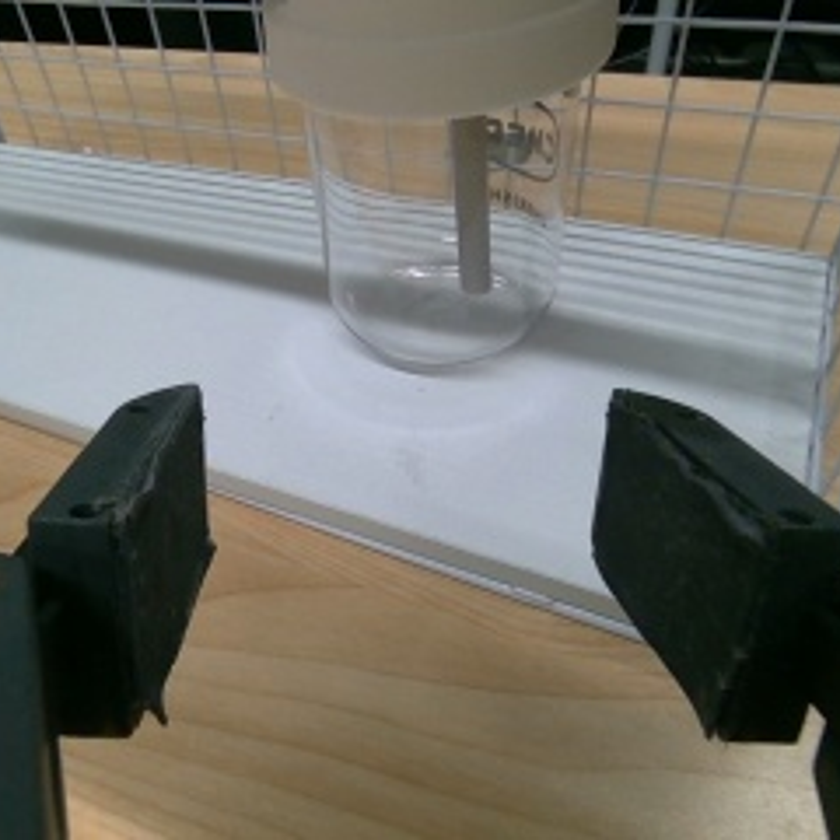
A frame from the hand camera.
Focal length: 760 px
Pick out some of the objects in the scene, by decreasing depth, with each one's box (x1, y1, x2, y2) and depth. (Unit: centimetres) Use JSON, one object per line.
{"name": "clear glass jar", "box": [308, 91, 578, 368], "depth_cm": 19.4}
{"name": "beige round object", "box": [262, 0, 620, 119], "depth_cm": 15.8}

